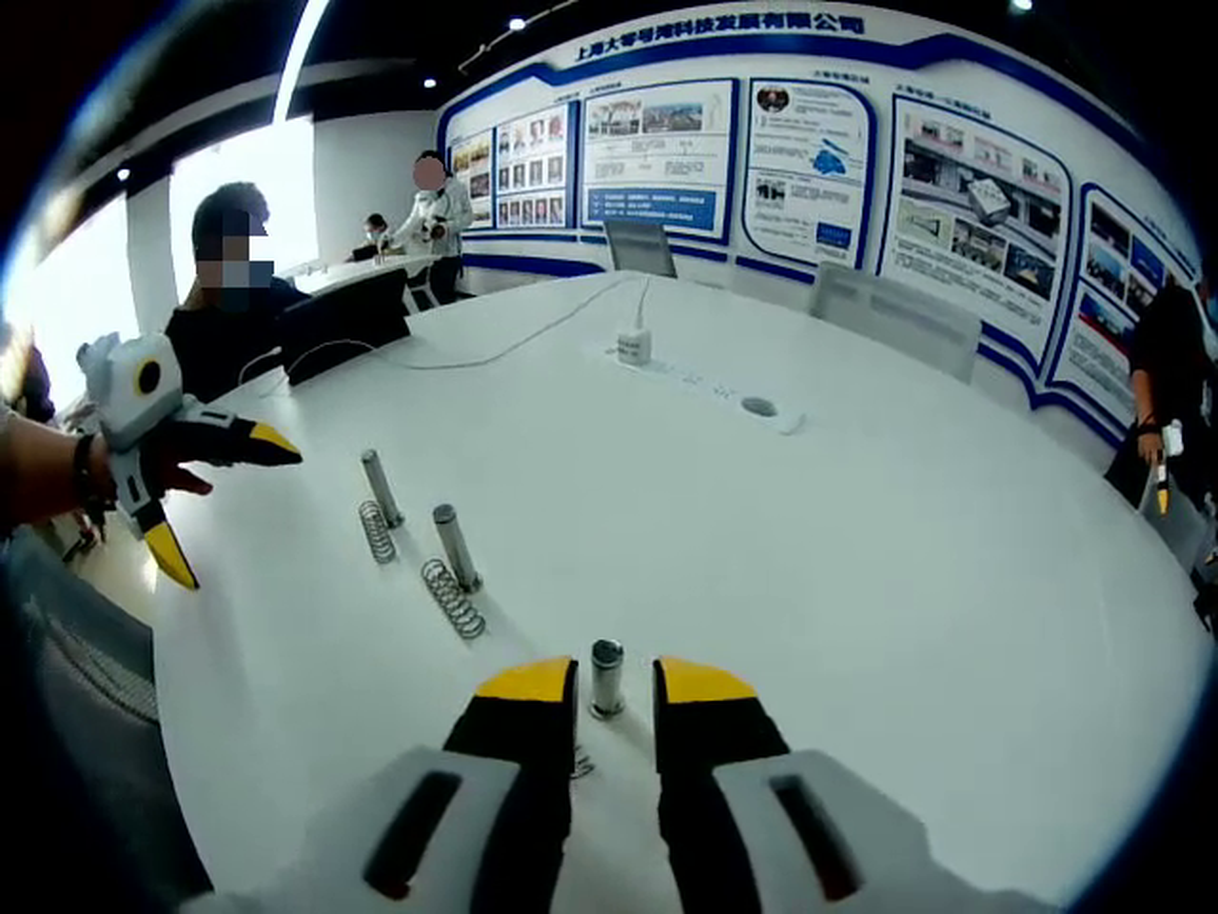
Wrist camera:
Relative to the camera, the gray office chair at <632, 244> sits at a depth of 175.5 cm.
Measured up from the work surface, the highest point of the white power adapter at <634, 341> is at 4.2 cm.
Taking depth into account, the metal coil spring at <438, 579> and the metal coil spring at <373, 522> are 7.7 cm apart.
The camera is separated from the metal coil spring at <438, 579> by 21.2 cm.
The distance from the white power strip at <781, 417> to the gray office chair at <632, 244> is 172.8 cm.
